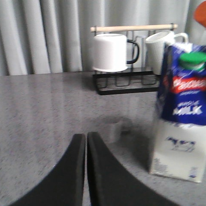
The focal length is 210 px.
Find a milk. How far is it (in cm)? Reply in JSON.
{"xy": [185, 116], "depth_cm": 27.5}
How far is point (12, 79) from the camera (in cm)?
68.6
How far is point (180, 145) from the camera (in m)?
0.298
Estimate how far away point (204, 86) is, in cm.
26.3
